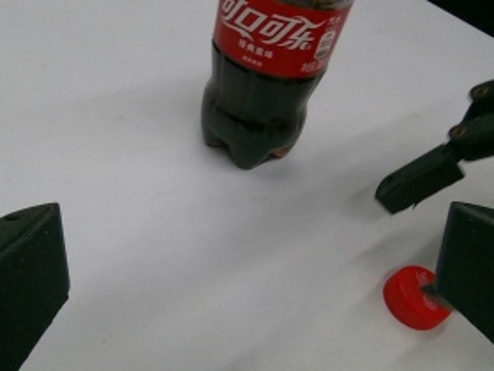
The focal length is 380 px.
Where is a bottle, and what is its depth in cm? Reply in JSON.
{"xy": [267, 80], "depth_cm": 18.2}
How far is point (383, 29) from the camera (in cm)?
40.0
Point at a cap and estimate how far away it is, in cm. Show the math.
Position in the image: (411, 297)
Edges: (401, 270), (427, 330)
Size in the image = sqrt((427 - 401)^2 + (330 - 270)^2) = 65 px
Actual size ≈ 3.0 cm
Depth = focal length * actual size / size in the image = 380 * 3.0 / 65 = 17.5 cm
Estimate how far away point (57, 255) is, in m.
0.085
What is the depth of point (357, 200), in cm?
23.0
